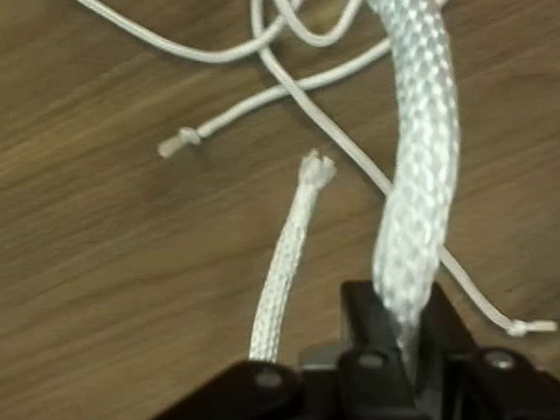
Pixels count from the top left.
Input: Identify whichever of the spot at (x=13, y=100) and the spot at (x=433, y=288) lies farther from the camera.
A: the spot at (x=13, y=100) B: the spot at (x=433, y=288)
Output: A
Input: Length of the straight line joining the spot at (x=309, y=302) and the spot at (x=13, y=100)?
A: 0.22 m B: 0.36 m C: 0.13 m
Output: A
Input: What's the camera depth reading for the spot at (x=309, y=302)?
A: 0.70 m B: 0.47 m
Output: B
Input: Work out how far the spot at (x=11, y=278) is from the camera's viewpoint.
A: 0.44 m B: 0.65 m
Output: A
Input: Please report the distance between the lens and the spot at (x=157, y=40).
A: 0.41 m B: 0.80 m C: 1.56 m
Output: A
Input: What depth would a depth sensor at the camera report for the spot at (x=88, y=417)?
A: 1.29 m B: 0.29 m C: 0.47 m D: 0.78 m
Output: C
